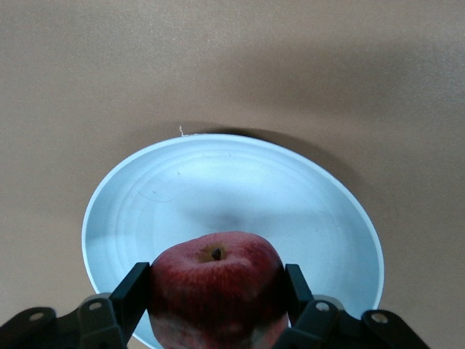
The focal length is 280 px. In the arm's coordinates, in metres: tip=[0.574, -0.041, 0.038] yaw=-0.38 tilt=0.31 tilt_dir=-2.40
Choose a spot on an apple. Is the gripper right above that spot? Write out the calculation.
Apple: pixel (216, 287)
Going straight down, the gripper lands at: (228, 243)
Offset right in the image ≈ 0.007 m, ignoring height (the point only appears left of the landing spot because of the viewpoint)
Offset up in the image ≈ 0.025 m, ignoring height (the point only appears below the landing spot because of the viewpoint)
Image right, in the arm's axes = (cos(yaw), sin(yaw)) = (cos(-0.38), sin(-0.38)) = (0.929, -0.371)
Image up, in the arm's axes = (-sin(yaw), cos(yaw)) = (0.371, 0.929)
Move = offset right · image right + offset up · image up = 0.007 · (0.929, -0.371) + 0.025 · (0.371, 0.929) = (0.016, 0.021) m
Goal = tip + move = (0.574, -0.041) + (0.016, 0.021) = (0.590, -0.020) m
Length of the move = √(0.016² + 0.021²) = 0.026 m
Lined up (within 0.02 m)? 0.026 ≥ 0.02, so no
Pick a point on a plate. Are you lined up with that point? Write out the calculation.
Plate: pixel (232, 193)
Going straight down, the gripper lands at: (228, 243)
Offset right in the image ≈ 0.006 m
Offset up in the image ≈ 0.042 m
Image right, in the arm's axes = (cos(yaw), sin(yaw)) = (cos(-0.38), sin(-0.38)) = (0.929, -0.371)
Image up, in the arm's axes = (-sin(yaw), cos(yaw)) = (0.371, 0.929)
Move = offset right · image right + offset up · image up = 0.006 · (0.929, -0.371) + 0.042 · (0.371, 0.929) = (0.021, 0.037) m
Goal = tip + move = (0.574, -0.041) + (0.021, 0.037) = (0.595, -0.004) m
Length of the move = √(0.021² + 0.037²) = 0.043 m
Lined up (within 0.02 m)? 0.043 ≥ 0.02, so no
